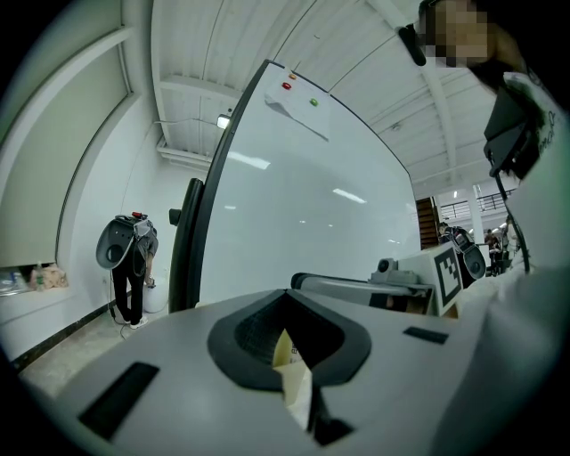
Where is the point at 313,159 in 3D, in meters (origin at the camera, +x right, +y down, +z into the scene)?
(0.065, -0.153, 0.283)

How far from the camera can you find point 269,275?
0.202 meters

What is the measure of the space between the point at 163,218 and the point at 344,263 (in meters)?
2.626

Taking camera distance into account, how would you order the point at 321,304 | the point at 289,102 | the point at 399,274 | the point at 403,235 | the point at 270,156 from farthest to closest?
the point at 403,235 > the point at 289,102 > the point at 270,156 > the point at 399,274 > the point at 321,304

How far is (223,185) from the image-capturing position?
0.185 meters

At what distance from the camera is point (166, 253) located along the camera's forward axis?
5.651 feet

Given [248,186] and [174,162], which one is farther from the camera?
[174,162]

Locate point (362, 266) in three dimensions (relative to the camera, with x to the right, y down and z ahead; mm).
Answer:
(209, 107, 325)

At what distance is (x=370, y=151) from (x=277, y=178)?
489mm

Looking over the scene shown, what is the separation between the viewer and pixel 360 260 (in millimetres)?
321

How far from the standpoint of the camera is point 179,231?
14.0cm

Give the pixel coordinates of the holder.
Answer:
(297, 378)

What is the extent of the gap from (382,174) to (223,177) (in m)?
0.607

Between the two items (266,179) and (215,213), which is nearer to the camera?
(215,213)

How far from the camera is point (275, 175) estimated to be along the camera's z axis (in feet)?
0.758

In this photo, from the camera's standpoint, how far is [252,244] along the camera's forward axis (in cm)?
19.6

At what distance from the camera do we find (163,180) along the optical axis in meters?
1.827

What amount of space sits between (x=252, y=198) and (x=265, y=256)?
94mm
